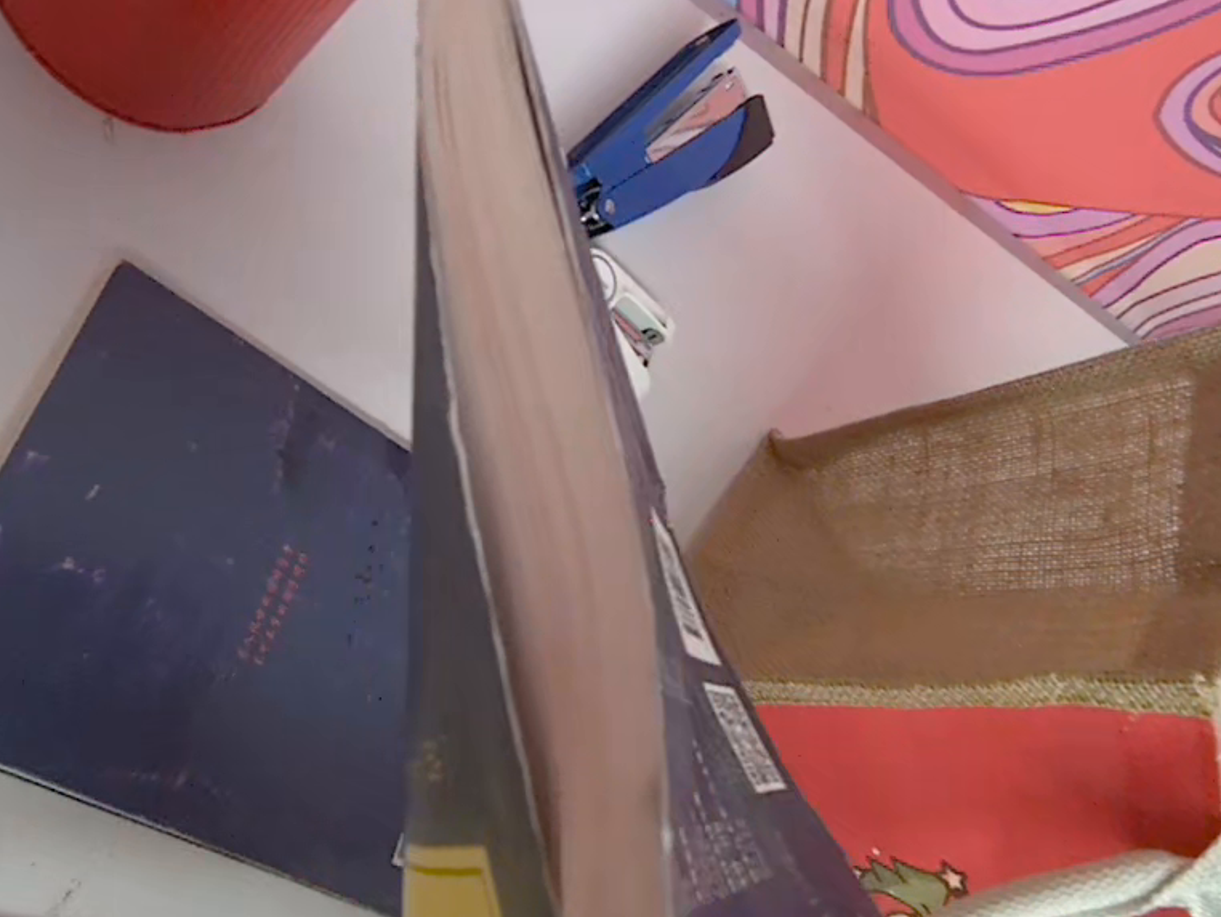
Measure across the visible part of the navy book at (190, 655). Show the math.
Actual size ≈ 14.7 cm
Edges: (130, 816), (296, 377)
Size in pixels = √((296 − 130)² + (816 − 377)²) = 469 px
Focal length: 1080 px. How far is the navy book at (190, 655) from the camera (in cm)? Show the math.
Depth = focal length × actual size ÷ size in pixels = 1080 × 14.7 ÷ 469 = 33.9 cm
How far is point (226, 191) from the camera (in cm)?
38.9
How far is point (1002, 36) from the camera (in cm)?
64.1
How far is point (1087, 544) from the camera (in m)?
0.39
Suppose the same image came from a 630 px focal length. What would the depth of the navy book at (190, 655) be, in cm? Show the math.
Depth = focal length × actual size ÷ size in pixels = 630 × 14.7 ÷ 469 = 19.7 cm
